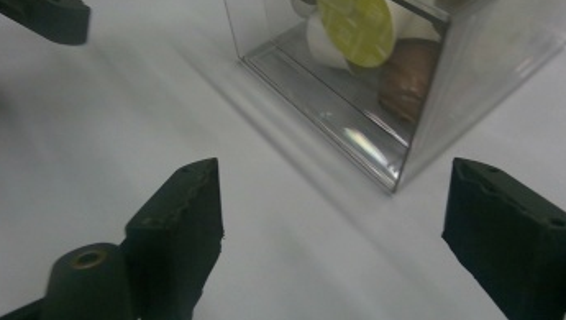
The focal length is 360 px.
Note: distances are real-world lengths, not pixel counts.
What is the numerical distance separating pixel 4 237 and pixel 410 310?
0.725 ft

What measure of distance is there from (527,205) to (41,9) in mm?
196

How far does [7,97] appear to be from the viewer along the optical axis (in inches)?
10.78

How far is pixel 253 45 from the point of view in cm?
26.8

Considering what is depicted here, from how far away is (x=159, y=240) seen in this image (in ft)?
0.23

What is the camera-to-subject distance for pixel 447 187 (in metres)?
0.20

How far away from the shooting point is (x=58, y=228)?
0.675 ft

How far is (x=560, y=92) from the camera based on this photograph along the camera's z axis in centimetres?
22.6

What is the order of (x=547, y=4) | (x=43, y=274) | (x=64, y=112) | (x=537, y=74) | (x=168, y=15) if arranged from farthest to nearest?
1. (x=168, y=15)
2. (x=64, y=112)
3. (x=537, y=74)
4. (x=43, y=274)
5. (x=547, y=4)

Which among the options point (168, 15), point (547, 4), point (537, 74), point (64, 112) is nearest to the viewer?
point (547, 4)

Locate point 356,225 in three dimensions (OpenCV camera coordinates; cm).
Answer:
(4.0, 3.5, 18.8)

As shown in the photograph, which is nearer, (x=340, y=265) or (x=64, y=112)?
(x=340, y=265)

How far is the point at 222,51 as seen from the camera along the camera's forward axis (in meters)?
0.28

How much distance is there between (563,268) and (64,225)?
0.23 m

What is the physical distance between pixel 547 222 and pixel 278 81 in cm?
20.7

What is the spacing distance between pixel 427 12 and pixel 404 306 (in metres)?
0.13

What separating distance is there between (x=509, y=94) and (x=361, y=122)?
0.10 m

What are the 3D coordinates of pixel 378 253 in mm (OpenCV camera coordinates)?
(49, 48, 179)

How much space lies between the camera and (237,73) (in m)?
0.27

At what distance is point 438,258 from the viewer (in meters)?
0.17

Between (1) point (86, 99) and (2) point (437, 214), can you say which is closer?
(2) point (437, 214)

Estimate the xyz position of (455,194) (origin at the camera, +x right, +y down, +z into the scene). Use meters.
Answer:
(0.045, 0.009, 0.091)
